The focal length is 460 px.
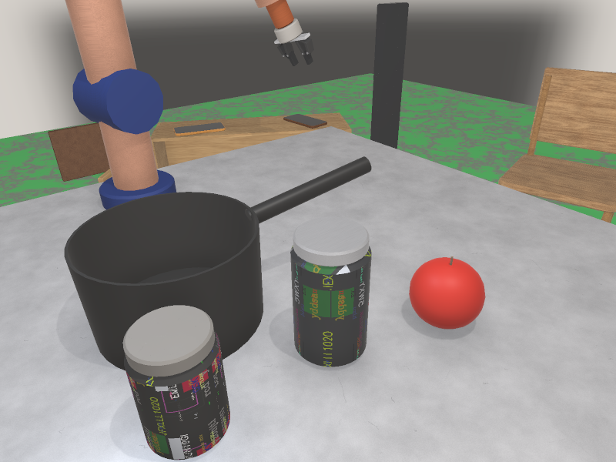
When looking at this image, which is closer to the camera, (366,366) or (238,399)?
(238,399)

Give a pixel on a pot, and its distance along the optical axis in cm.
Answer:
(180, 251), 61.1 cm

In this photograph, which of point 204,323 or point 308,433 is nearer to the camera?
point 204,323

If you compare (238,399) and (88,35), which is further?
(88,35)

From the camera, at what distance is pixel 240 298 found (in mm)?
468

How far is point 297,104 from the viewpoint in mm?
4917

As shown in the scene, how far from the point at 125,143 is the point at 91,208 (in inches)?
5.78

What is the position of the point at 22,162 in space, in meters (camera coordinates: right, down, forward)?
(-2.190, -0.523, 3.493)

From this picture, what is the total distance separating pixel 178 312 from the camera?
0.375 m

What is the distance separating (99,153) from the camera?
3.218 m

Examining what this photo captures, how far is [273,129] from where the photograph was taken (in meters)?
1.488

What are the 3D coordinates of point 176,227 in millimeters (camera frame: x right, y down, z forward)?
(-172, -5, 595)

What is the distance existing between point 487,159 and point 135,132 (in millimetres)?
3114

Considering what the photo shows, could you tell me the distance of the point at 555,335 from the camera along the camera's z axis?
50.3 cm

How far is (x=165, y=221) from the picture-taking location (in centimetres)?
58.7

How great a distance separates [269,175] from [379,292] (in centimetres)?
42.9

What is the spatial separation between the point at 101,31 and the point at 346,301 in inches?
21.27

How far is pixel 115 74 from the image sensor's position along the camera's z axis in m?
0.682
